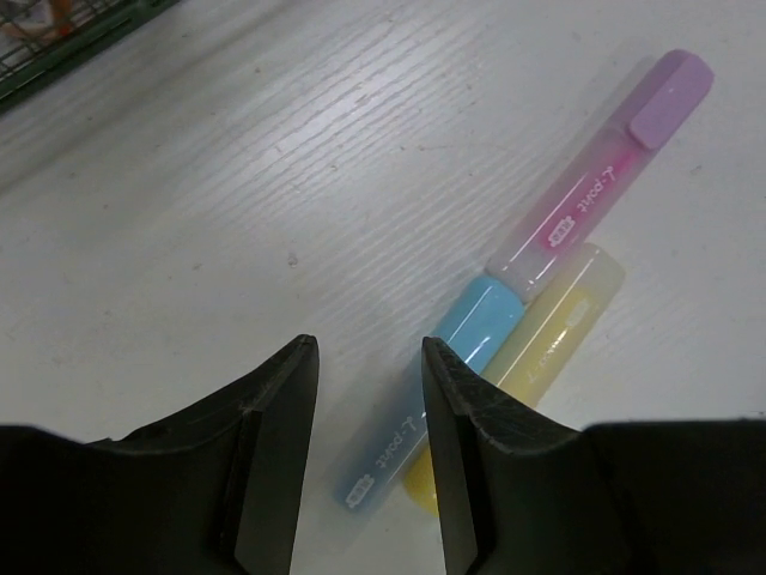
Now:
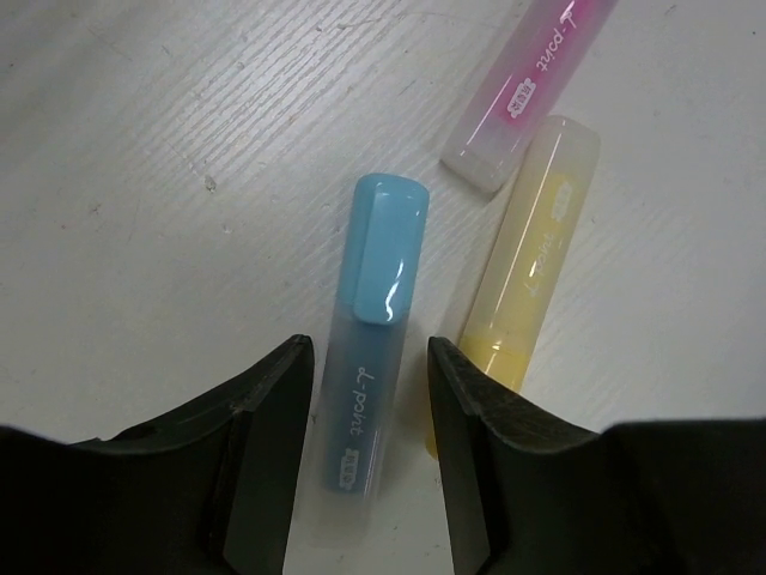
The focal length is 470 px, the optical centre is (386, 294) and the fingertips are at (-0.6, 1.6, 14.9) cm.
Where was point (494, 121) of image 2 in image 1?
[536, 246]
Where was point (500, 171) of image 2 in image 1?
[535, 286]
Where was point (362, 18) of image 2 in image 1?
[438, 143]
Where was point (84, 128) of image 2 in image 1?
[202, 201]
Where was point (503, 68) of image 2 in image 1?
[548, 203]
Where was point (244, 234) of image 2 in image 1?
[313, 303]
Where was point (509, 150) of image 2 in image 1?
[544, 270]
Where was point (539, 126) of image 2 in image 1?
[574, 251]
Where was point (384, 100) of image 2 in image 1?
[446, 211]
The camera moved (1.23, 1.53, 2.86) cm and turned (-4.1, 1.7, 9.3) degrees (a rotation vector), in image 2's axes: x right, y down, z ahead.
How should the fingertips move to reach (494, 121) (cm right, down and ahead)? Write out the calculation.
Same point in image 1: (536, 246)
Lens distortion: small
Without the rotation = (536, 246) rotated by (4.1, -1.7, -9.3) degrees = (510, 190)
Parallax in y = 190 - 121 = 69 px
Pixels from centre = 190 - 294 = -104 px
Depth = (focal length × move down - pixels from centre × move ahead) / parallax = (470 × 1.53 - (-104) × 2.86) / 69 = (719.1 - (-297.44)) / 69 = 1016.54 / 69 = 14.7 cm
Right of the camera = (x - centre x) × depth / focal length = (494 - 386) × 14.7 / 470 = 3.4 cm
Down from the camera = (y - centre y) × depth / focal length = (121 - 294) × 14.7 / 470 = -5.4 cm
Offset = (right, down, depth) - fingertips = (3.4, -5.4, 14.7) - (-0.6, 1.6, 14.9) = (4.0, -7.0, -0.2) cm
Between the fingers? no
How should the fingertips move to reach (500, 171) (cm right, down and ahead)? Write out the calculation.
Same point in image 1: (535, 286)
Lens distortion: small
Without the rotation = (535, 286) rotated by (4.1, -1.7, -9.3) degrees = (515, 230)
Parallax in y = 230 - 171 = 59 px
Pixels from centre = 230 - 294 = -64 px
Depth = (focal length × move down - pixels from centre × move ahead) / parallax = (470 × 1.53 - (-64) × 2.86) / 59 = (719.1 - (-183.04)) / 59 = 902.14 / 59 = 15.3 cm
Right of the camera = (x - centre x) × depth / focal length = (500 - 386) × 15.3 / 470 = 3.7 cm
Down from the camera = (y - centre y) × depth / focal length = (171 - 294) × 15.3 / 470 = -4.0 cm
Offset = (right, down, depth) - fingertips = (3.7, -4.0, 15.3) - (-0.6, 1.6, 14.9) = (4.3, -5.6, 0.4) cm
Between the fingers? no
